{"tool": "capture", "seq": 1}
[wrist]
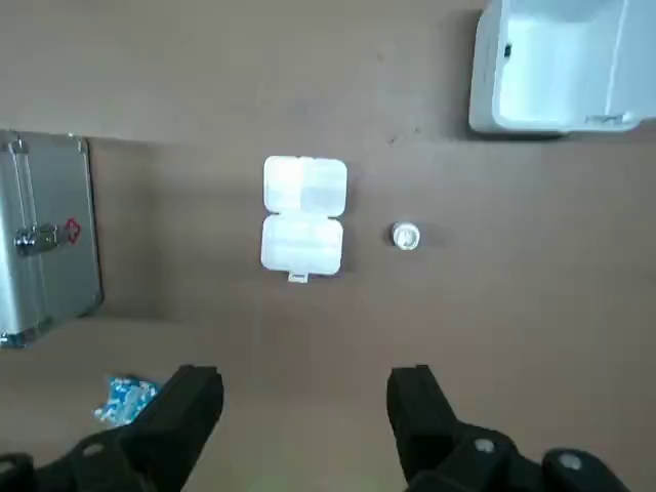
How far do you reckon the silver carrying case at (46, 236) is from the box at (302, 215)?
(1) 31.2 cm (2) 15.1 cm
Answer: 1
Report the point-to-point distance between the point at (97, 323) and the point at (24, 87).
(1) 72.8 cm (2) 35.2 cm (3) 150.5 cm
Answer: 2
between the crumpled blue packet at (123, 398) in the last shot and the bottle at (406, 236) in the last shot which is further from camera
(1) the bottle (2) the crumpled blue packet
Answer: 2
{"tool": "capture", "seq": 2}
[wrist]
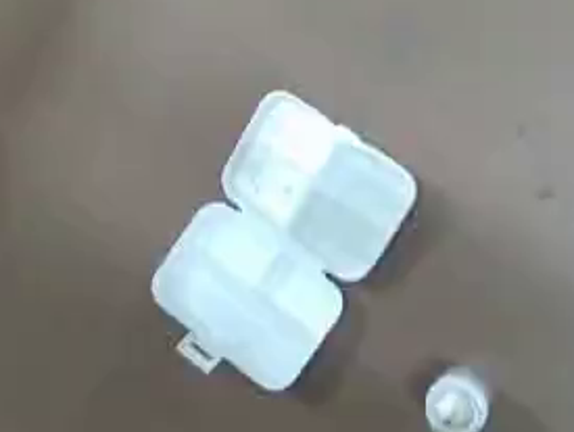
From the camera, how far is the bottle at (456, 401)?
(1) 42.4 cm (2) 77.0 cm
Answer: 1
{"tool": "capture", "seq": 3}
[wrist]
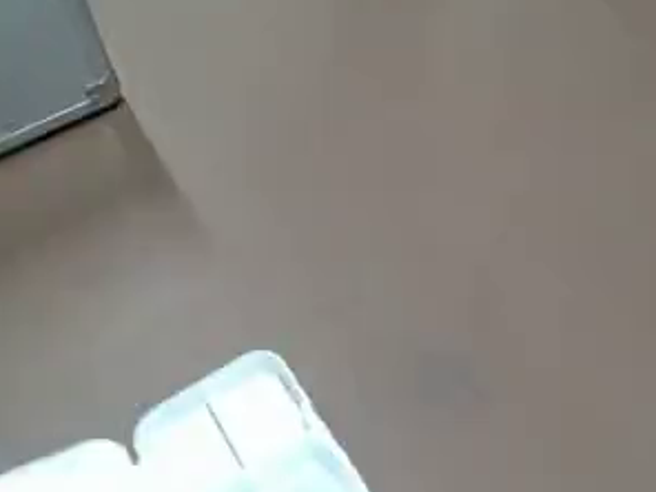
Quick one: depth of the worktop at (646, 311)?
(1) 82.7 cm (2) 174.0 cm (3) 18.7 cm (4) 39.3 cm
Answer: 4
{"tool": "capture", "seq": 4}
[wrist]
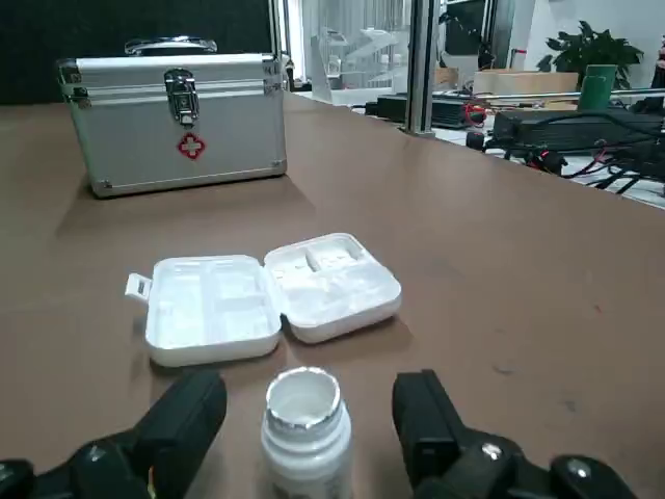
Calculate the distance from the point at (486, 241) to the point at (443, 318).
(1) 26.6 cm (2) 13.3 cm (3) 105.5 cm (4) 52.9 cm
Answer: 2
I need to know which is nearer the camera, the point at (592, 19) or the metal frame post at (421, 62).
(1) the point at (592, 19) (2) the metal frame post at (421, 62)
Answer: 2
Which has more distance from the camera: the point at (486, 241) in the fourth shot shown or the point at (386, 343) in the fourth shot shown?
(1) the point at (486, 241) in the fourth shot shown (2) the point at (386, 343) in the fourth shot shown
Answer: 1
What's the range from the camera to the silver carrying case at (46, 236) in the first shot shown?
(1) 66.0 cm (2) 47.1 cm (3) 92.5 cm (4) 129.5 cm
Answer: 2
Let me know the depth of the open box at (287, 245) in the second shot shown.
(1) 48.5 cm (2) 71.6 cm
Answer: 1
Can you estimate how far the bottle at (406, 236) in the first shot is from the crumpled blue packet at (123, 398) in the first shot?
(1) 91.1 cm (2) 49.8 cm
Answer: 2
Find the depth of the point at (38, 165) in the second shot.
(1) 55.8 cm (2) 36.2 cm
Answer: 1
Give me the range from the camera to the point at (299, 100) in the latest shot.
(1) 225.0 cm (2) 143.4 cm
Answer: 2
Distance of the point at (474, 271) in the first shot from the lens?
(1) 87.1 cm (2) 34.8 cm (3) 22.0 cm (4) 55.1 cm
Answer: 4
